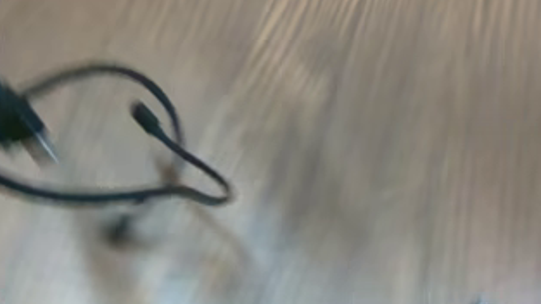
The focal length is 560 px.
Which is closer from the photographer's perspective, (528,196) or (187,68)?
(528,196)

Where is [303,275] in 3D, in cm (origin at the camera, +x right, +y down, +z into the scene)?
(2.1, 8.3, 38.3)

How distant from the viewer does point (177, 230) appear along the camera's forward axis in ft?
1.293

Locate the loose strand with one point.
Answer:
[175,171]

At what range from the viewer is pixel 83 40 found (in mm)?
460

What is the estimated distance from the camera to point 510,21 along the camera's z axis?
1.564 ft

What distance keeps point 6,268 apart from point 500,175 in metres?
0.356

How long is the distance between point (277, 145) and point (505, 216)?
167 millimetres

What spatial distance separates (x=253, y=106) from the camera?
17.23 inches

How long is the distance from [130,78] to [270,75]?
0.113 metres

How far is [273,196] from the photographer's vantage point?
1.334ft

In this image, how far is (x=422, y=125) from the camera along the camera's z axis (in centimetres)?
43.3

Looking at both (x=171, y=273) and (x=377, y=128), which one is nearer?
(x=171, y=273)

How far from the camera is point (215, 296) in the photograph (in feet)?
1.233

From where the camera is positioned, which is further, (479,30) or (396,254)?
(479,30)

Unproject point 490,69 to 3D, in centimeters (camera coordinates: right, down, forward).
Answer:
(17.3, -6.5, 45.6)

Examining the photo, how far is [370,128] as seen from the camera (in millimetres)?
431

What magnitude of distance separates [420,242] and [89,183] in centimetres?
23.9
